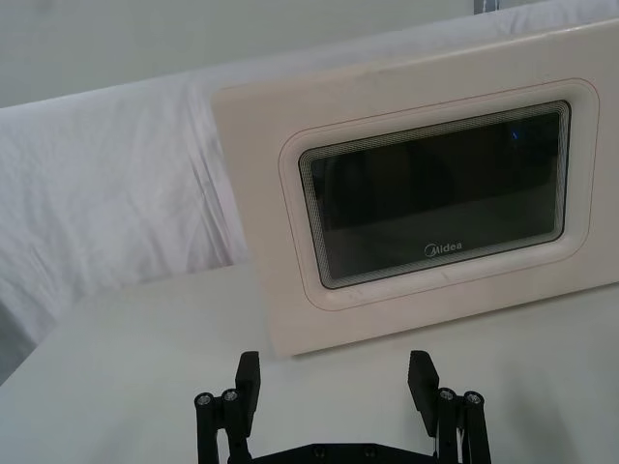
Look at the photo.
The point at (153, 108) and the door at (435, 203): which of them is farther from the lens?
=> The point at (153, 108)
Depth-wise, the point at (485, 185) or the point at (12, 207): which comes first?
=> The point at (485, 185)
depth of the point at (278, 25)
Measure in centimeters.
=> 81.0cm
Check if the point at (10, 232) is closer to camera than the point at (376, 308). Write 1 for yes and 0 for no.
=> 0
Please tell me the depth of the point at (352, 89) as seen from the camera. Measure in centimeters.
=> 27.9cm
